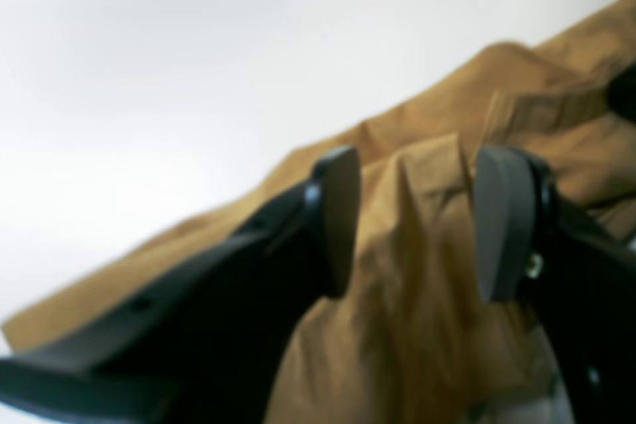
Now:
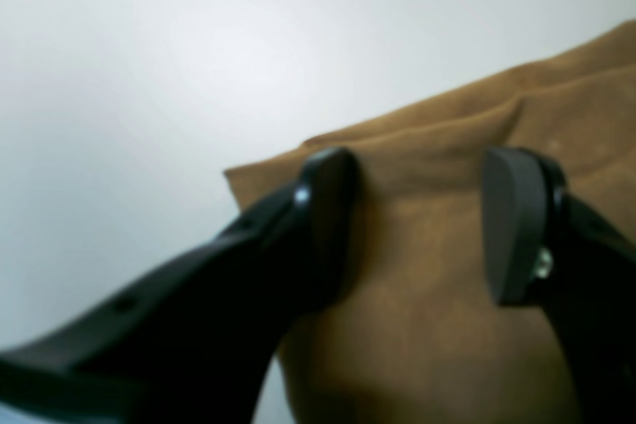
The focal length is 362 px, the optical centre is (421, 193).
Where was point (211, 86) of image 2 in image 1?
[12, 271]
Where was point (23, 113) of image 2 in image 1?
out of view
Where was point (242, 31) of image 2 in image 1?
[34, 226]
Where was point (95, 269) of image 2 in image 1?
out of view
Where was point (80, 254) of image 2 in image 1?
out of view
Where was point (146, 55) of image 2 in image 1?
out of view
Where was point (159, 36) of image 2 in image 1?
out of view
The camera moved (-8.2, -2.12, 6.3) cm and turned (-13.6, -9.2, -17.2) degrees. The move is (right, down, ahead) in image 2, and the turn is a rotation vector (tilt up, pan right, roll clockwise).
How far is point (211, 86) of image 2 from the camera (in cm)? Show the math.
Same point in image 1: (12, 271)
Lens distortion: too large to triangulate
Depth by eye: about 11.6 cm
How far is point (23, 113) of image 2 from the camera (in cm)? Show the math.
Same point in image 1: out of view, so can't triangulate
Depth by eye: about 11.3 cm
